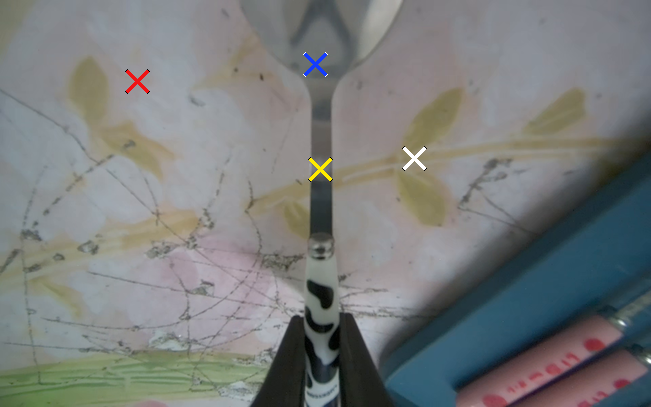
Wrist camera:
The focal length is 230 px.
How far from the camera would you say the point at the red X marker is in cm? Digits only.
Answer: 7.2
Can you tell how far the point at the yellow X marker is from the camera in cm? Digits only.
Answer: 8.4
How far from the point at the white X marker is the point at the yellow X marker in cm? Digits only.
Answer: 3.5
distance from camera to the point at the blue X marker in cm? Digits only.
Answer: 7.1
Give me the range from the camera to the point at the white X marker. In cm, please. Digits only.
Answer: 8.5
